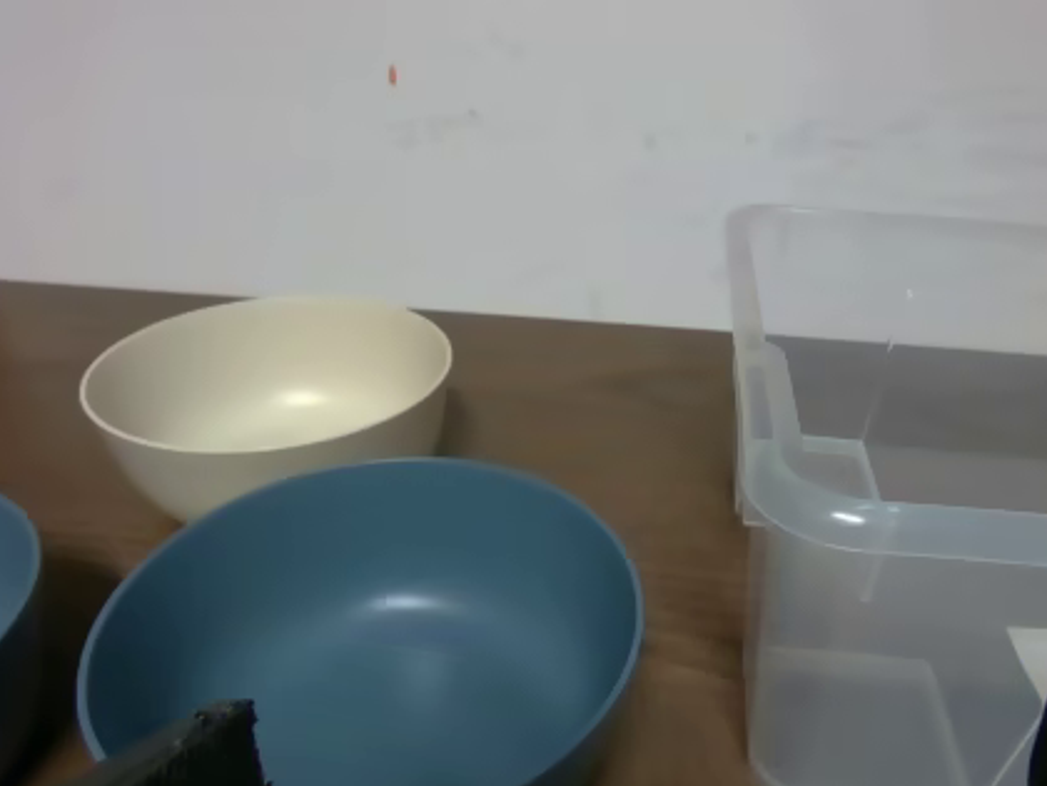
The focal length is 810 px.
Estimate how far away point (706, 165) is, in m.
0.534
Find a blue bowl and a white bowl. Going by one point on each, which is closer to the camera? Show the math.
Blue bowl: at (402, 597), depth ≈ 33.7 cm
White bowl: at (258, 390), depth ≈ 45.6 cm
Comparison: 33.7 < 45.6
Closer: blue bowl
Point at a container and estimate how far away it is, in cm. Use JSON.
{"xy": [970, 353], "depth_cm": 41.8}
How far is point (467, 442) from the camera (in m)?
0.450
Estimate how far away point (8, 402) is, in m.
0.462
